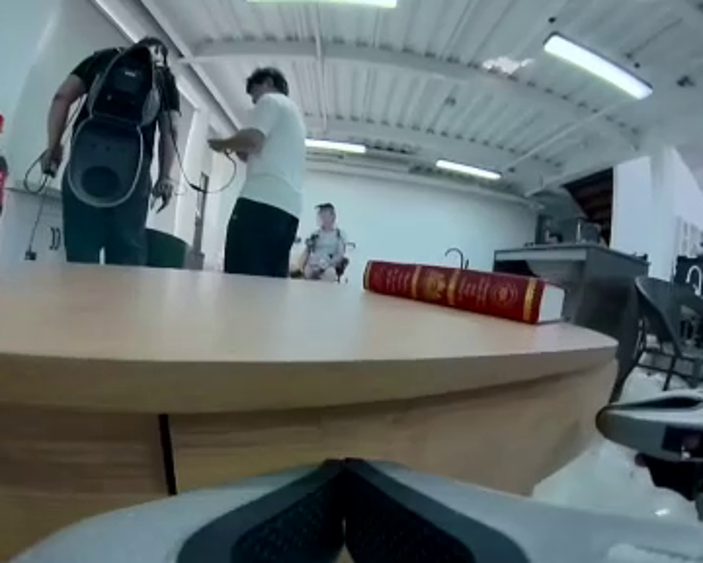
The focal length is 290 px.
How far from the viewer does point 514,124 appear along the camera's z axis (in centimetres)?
369.7

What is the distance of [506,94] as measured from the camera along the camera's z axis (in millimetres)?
2825

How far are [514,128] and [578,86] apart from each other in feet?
4.16

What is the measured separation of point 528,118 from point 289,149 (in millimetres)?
3669

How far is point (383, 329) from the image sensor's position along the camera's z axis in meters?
0.15

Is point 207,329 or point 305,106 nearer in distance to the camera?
point 207,329

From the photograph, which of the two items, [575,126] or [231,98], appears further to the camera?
[231,98]

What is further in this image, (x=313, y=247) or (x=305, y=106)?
(x=305, y=106)

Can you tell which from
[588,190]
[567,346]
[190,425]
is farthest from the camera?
[588,190]

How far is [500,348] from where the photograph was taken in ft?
0.45

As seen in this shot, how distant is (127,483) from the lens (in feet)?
0.28

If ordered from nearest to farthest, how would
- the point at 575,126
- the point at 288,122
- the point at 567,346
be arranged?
the point at 567,346 < the point at 288,122 < the point at 575,126

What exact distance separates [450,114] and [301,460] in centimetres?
469.4

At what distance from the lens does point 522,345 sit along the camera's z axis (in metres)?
0.16

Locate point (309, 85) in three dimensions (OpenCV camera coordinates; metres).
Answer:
(-0.543, -2.635, 3.620)

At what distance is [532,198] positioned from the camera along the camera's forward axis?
5230 mm

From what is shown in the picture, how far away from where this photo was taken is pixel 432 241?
5183 mm

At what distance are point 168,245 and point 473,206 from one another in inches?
192.54

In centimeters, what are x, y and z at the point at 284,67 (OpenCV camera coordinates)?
(-80.6, -265.6, 324.5)

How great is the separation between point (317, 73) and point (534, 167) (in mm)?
3784

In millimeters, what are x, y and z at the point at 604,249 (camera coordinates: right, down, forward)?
(1079, -165, 1054)

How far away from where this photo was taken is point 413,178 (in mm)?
5188

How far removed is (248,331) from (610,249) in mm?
1510
